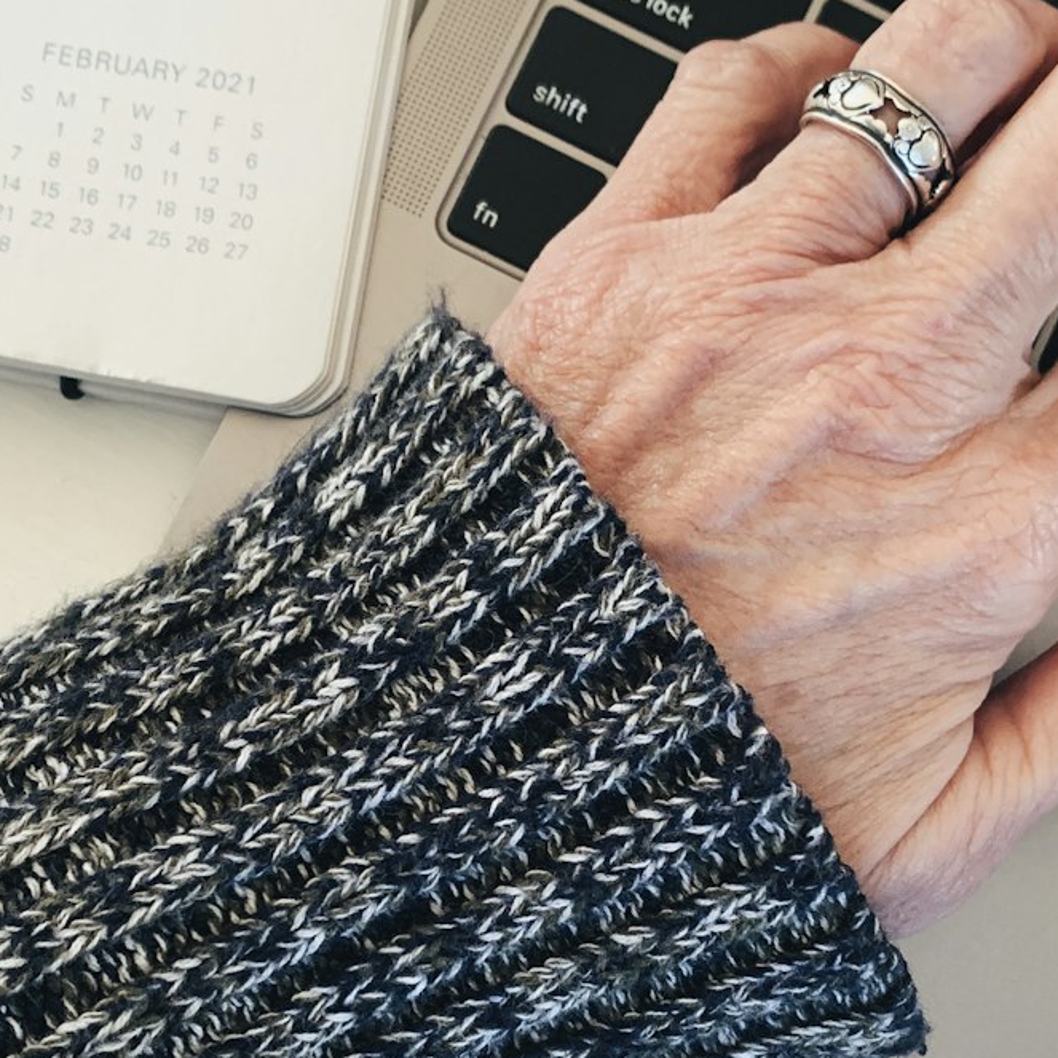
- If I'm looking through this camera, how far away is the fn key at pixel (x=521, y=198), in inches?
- Roughly 12.0in.
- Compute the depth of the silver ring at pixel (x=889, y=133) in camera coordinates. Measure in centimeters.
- 28.7cm.
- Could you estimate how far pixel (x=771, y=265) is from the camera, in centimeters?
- Somewhere near 28.9cm.
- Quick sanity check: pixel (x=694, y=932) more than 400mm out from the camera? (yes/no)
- no
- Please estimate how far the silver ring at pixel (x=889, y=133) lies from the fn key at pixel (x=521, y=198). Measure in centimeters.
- roughly 5.3cm
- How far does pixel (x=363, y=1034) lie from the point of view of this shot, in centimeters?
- That's 26.9cm.
